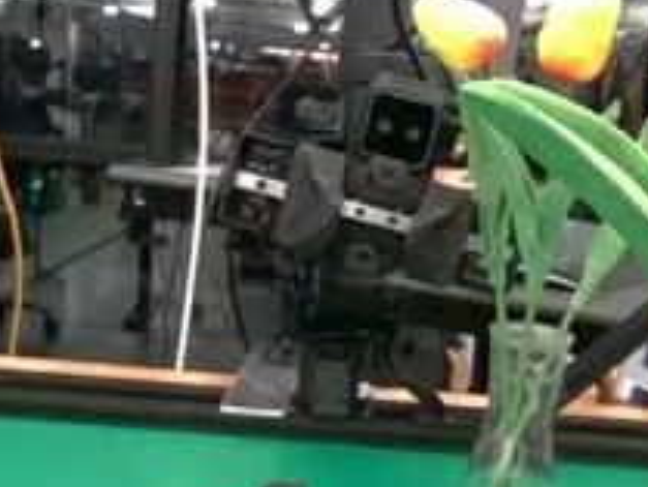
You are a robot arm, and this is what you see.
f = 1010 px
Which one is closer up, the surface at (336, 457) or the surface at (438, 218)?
surface at (438, 218)
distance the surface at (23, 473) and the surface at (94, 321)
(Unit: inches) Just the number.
123.1
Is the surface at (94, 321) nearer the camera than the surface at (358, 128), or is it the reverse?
surface at (358, 128)
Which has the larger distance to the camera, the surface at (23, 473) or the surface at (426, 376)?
surface at (426, 376)
